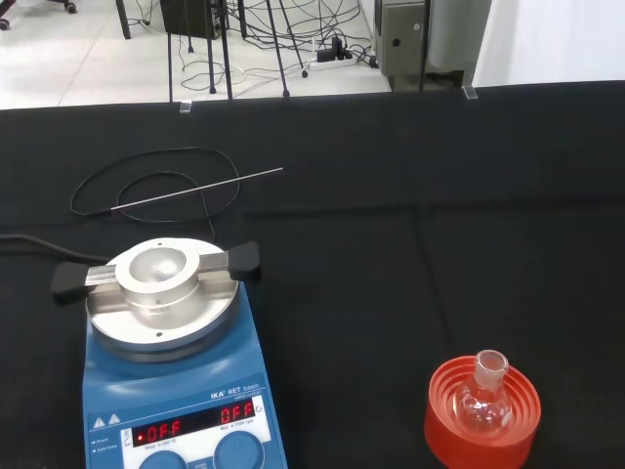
Operator: how far away is the black cloth located at (410,244) from the camera in this shot
Robot: 29.5 inches
Operator: Depth estimate for the round-bottom flask located at (486,397), please.
Robot: 19.7 inches
Operator: What is the distance between the camera and the thin metal probe rod located at (200,189)?
Robot: 33.2 inches
Operator: At what distance from the camera does the round metal heating block located at (158,283) appear?
Robot: 21.2 inches
Operator: Measure the straight-line distance from the round-bottom flask located at (486,397) to the thin metal probe rod located at (200,189).
Robot: 19.7 inches
Operator: If I drew a straight line from the black cloth located at (410,244) to the blue magnetic stirrer hotplate located at (176,391), how long would it be?
Robot: 13.9 inches
